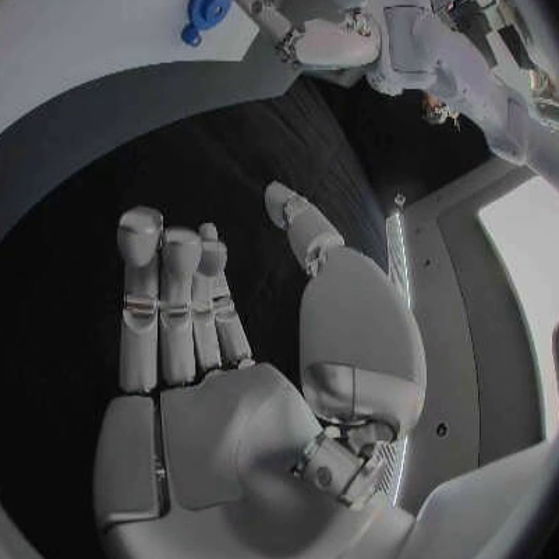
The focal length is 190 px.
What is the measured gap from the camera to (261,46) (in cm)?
26.2

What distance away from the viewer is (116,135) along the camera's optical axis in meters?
0.166

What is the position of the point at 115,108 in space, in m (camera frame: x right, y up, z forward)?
(-0.199, 0.167, 0.131)

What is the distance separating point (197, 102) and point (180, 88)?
7.6cm

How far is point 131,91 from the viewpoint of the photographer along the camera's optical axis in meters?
0.135

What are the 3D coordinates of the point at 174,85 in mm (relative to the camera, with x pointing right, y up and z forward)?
(-153, 235, 192)

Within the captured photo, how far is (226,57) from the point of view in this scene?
22.0 centimetres

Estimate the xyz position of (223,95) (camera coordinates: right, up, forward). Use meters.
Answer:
(-0.119, 0.335, 0.329)

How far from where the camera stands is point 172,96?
0.207m

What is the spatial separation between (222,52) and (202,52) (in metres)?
0.047

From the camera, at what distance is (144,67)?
0.123 m

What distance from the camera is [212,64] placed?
0.710ft

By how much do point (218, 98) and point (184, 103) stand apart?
0.108m

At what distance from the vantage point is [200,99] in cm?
27.4

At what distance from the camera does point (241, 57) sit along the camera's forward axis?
249 millimetres
